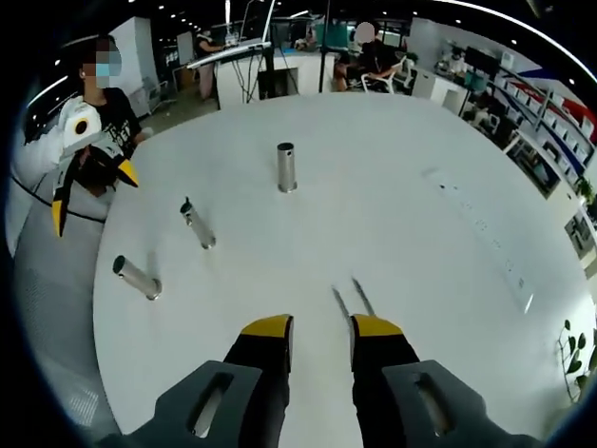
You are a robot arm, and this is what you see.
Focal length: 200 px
Along the viewing direction, how far away is the surface at (377, 221)? Report lengths in cm.
23.0 centimetres
What's the range from the camera to the surface at (205, 131)? Report lengths in cm.
39.3 centimetres
Can you tell me whether the surface at (364, 151) or the surface at (354, 299) is closer to the camera?
The surface at (354, 299)
Not the pixel distance, the real one: how far is the surface at (364, 151) from the surface at (331, 256)? Report lengths in cm.
21.5 centimetres
Compare the depth of the surface at (440, 304) and the surface at (427, 259); which is closer to the camera?
The surface at (440, 304)
Compute the depth of the surface at (331, 256) in camera coordinates. Report lengths in cm.
20.3 centimetres
